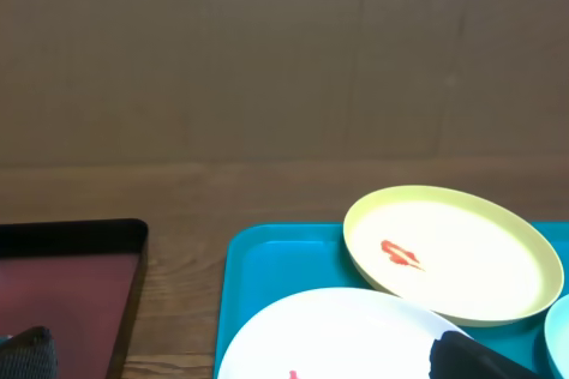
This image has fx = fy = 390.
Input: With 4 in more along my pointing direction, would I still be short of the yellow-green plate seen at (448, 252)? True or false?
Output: True
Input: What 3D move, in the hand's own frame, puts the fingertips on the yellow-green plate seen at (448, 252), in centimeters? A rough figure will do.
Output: Right: 20 cm, then down: 13 cm, then forward: 25 cm
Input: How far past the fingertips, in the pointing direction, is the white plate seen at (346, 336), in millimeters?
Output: Approx. 156 mm
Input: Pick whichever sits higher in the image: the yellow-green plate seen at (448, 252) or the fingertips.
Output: The yellow-green plate seen at (448, 252)
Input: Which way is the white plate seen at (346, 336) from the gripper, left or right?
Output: Right
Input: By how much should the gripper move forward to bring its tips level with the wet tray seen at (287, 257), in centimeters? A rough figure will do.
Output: Approx. 26 cm
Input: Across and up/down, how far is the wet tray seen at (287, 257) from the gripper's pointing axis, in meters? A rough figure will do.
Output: Right: 0.04 m, then down: 0.14 m
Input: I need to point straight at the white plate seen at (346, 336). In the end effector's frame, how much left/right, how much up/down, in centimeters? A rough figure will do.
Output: Right: 8 cm, then down: 15 cm
